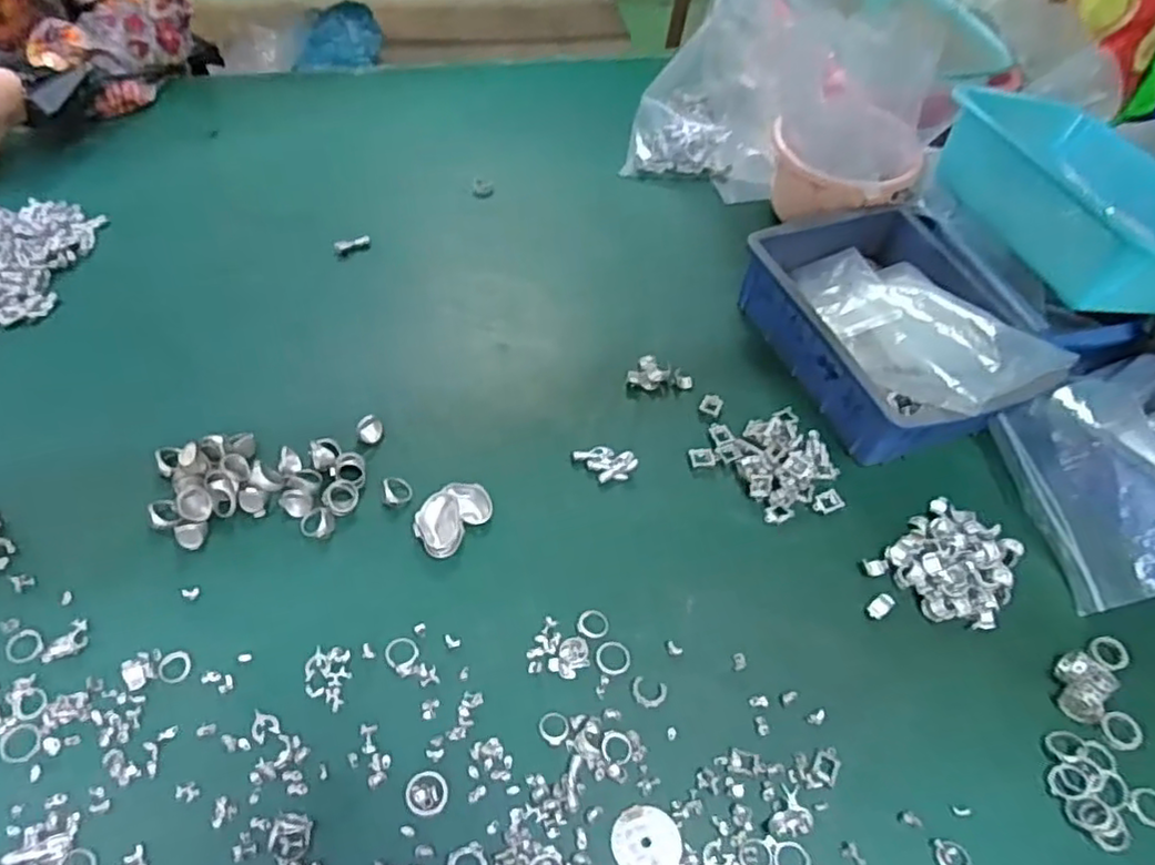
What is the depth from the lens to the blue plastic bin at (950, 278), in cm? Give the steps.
Opposite edges: (804, 222), (970, 435)
Actual span across the view ≈ 24.8 cm
Span in the image = √((970 − 804)² + (435 − 222)²) = 270 px
Focal length ≈ 730 px
Depth = focal length × actual span ÷ span in the image = 730 × 24.8 ÷ 270 = 67.1 cm
